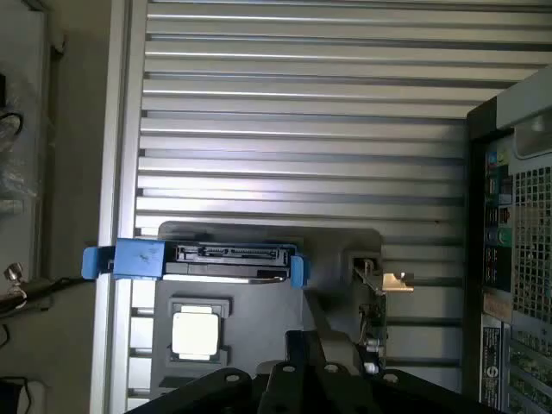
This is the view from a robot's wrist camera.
Estimate the camera's range to the hard drive at 228,259.
a: 73 cm
b: 36 cm
c: 18 cm
Answer:
c: 18 cm
Measure how much further back the holder at 328,250 is relative to the point at 392,374.
a: 23 cm
b: 13 cm
Answer:
a: 23 cm
the depth at the chip at 197,331?
a: 31 cm
b: 19 cm
Answer:
a: 31 cm
How far is the hard drive at 228,259 located from the holder at 328,250?
a: 17 cm
b: 8 cm
Answer:
a: 17 cm
As seen in the photo, which lies farther from the camera: the gpu at 373,314 or the bench at 302,103?
a: the bench
b: the gpu
Answer:
a: the bench
From where this photo was taken, how far away is the case at 509,259?
a: 28 cm
b: 7 cm
c: 11 cm
d: 17 cm
Answer:
a: 28 cm
